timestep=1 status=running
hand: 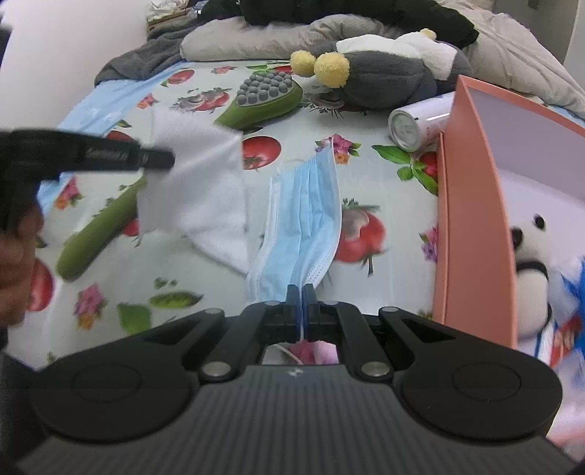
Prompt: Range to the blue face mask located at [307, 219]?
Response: Around 0.179 meters.

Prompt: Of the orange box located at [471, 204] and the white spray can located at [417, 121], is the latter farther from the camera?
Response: Yes.

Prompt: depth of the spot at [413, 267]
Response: Around 0.241 meters.

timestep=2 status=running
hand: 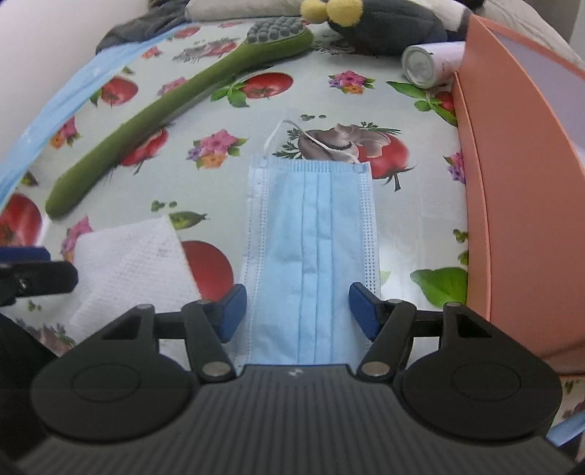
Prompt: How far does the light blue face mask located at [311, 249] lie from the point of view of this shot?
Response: Around 0.170 meters.

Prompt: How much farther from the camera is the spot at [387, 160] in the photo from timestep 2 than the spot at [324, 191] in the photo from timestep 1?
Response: 0.045 meters.

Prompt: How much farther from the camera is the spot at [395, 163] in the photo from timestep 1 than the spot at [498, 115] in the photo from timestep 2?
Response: 0.179 meters.

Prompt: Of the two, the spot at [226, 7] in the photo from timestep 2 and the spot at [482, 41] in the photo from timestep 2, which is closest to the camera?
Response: The spot at [482, 41] in the photo from timestep 2.

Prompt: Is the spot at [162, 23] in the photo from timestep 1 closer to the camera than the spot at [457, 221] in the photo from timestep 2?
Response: No.

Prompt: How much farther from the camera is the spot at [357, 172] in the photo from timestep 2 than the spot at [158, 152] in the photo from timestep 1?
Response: 0.032 meters.

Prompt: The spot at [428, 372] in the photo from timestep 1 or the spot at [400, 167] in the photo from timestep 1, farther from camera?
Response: The spot at [400, 167] in the photo from timestep 1.

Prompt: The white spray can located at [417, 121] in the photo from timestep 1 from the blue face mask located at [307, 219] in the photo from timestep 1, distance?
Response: Around 0.219 meters.

